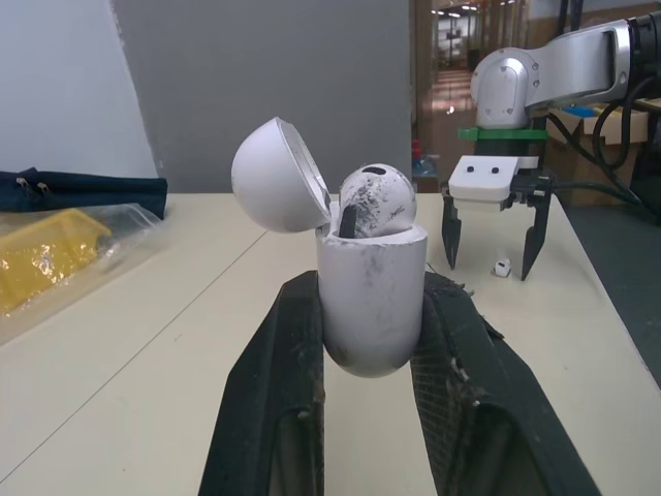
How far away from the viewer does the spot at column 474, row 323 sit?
6.9cm
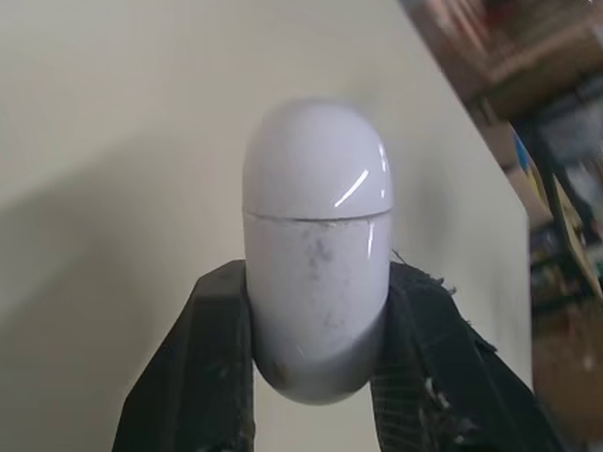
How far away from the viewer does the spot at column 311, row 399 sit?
7.6cm
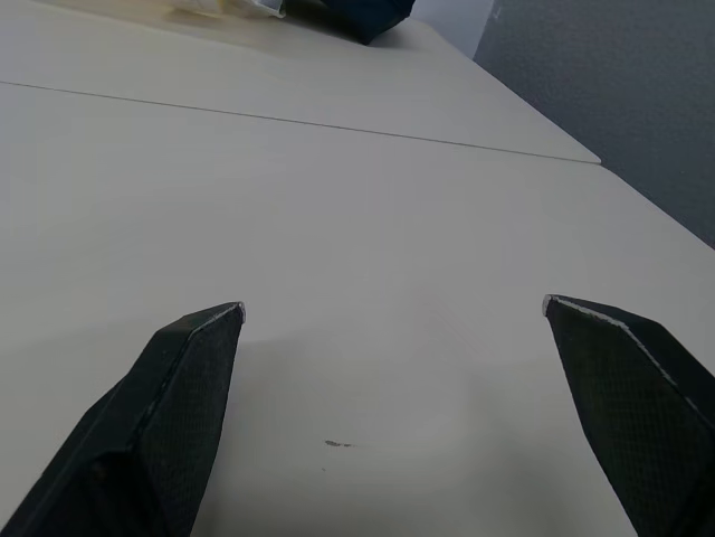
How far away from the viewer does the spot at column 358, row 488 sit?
9.8cm
